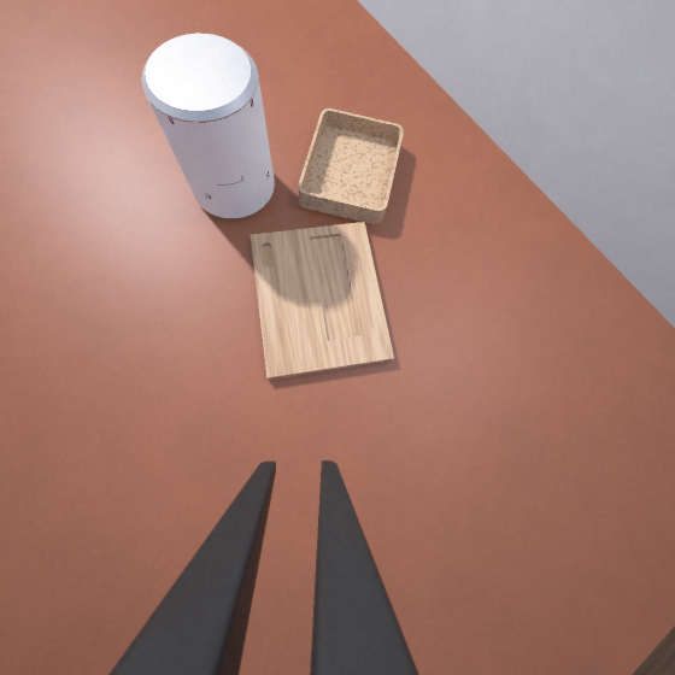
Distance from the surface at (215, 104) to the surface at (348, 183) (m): 0.146
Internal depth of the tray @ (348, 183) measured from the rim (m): 0.018
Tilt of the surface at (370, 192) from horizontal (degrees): 0
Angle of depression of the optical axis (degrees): 73
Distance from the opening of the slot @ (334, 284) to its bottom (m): 0.004
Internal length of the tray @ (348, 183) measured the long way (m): 0.094
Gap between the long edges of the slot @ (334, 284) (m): 0.027
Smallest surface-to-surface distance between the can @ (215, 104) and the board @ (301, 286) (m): 0.021
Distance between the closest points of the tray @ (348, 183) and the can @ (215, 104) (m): 0.024
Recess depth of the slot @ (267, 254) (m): 0.004
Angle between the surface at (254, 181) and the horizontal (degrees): 90
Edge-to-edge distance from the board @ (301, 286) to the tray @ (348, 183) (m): 0.005
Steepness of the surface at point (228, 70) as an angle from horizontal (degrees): 0
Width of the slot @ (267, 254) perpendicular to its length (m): 0.008
